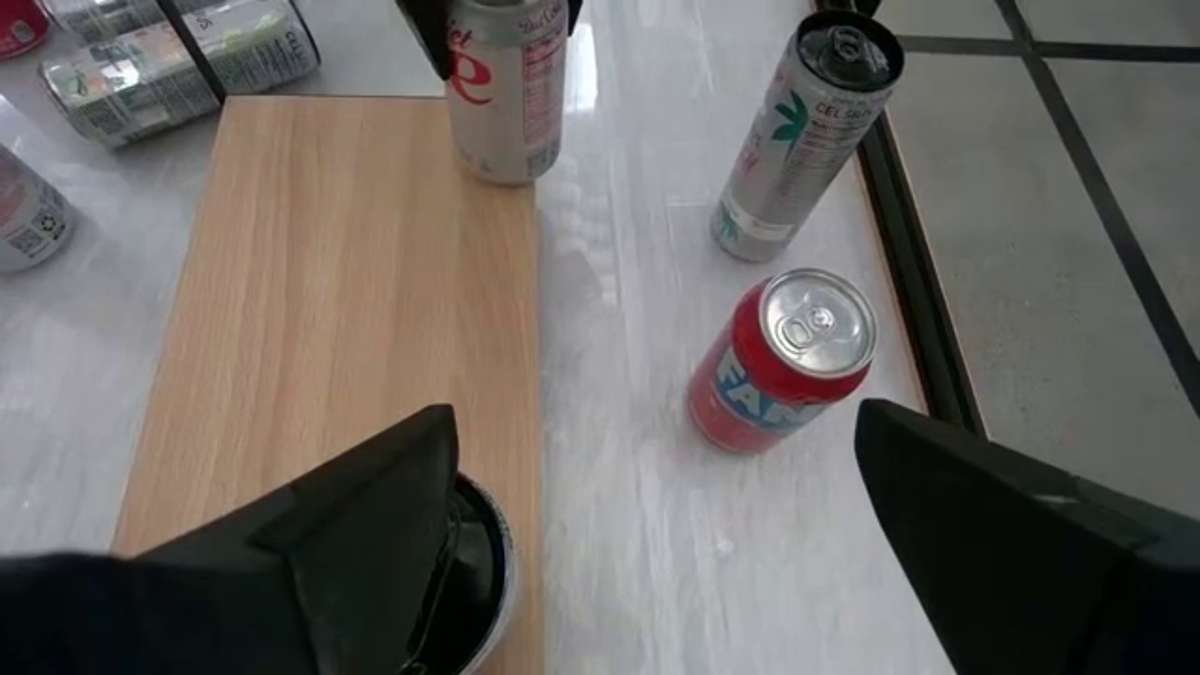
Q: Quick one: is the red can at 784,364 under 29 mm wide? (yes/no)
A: No
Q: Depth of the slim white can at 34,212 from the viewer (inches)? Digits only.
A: 13.8
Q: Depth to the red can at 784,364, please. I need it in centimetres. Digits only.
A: 26.2
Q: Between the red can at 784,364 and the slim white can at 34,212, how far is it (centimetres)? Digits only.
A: 42.5
